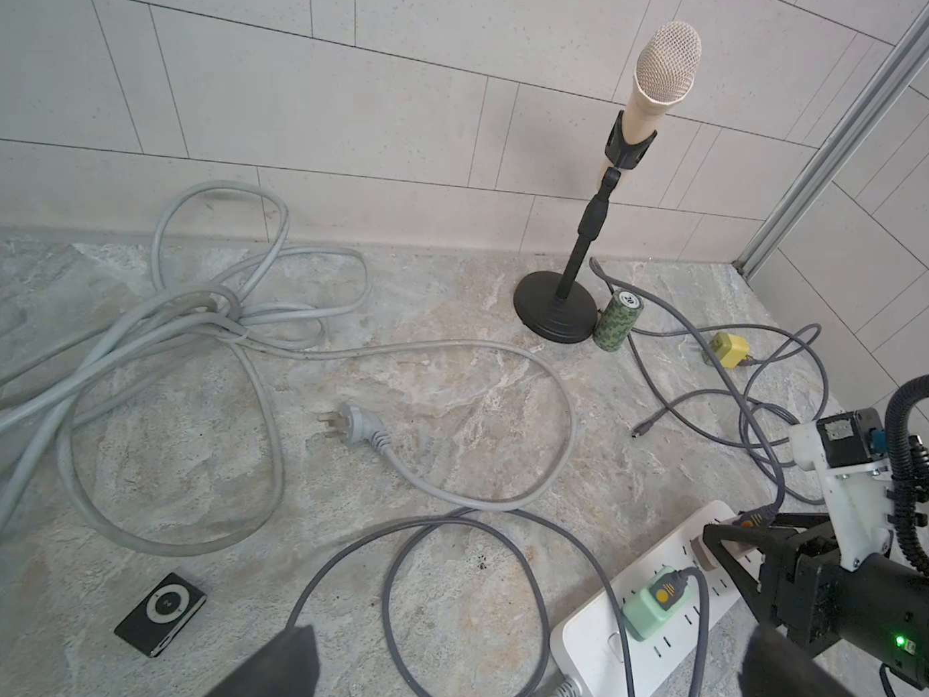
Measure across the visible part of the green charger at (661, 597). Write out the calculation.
Physical span ≈ 6.0 cm
Endpoints: (629, 629), (686, 574)
Span in the image = √((686 − 629)² + (629 − 574)²) = 79 px
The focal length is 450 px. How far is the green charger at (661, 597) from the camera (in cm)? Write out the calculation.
Depth = focal length × physical span ÷ span in the image = 450 × 6.0 ÷ 79 = 34.2 cm
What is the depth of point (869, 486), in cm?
28.3
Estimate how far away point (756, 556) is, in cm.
37.6
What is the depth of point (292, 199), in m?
0.523
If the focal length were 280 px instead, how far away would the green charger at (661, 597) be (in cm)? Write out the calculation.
Depth = focal length × physical span ÷ span in the image = 280 × 6.0 ÷ 79 = 21.3 cm
